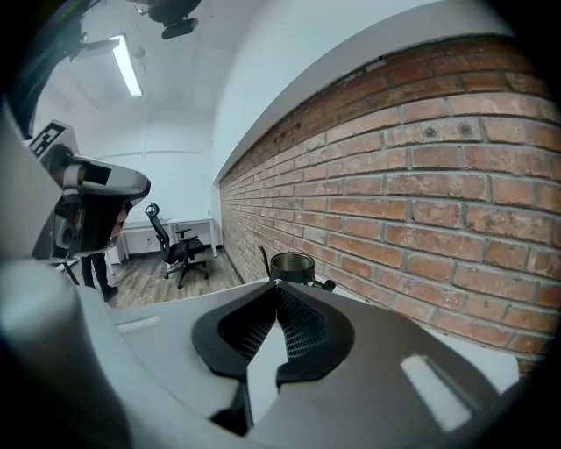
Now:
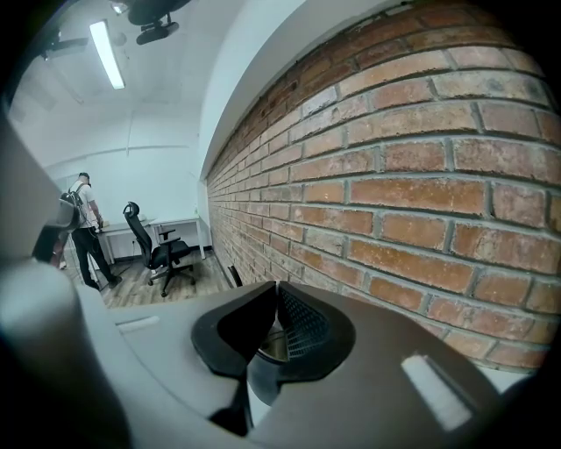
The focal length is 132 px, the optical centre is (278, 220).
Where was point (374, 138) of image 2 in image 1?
[343, 174]
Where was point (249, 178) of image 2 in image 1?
[263, 189]
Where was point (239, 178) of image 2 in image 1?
[255, 187]
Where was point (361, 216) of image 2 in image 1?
[335, 219]
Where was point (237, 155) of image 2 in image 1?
[253, 169]
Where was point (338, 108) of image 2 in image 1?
[325, 150]
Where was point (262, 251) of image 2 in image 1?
[273, 245]
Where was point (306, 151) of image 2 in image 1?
[305, 176]
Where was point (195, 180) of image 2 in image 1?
[209, 183]
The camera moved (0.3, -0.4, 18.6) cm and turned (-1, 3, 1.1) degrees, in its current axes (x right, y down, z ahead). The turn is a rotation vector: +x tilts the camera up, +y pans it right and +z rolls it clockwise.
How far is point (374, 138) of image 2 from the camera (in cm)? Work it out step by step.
Match in image 1: (343, 174)
Lens distortion: too large to triangulate
Estimated depth ≈ 17.9 cm
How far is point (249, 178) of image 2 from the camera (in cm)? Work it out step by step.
Match in image 1: (263, 189)
Lens distortion: small
Corrected for the turn = (263, 189) rotated by (1, -3, -1.1) degrees = (255, 187)
Parallax in y = 187 - 178 = 9 px, too small to triangulate
Estimated depth ≈ 62.0 cm
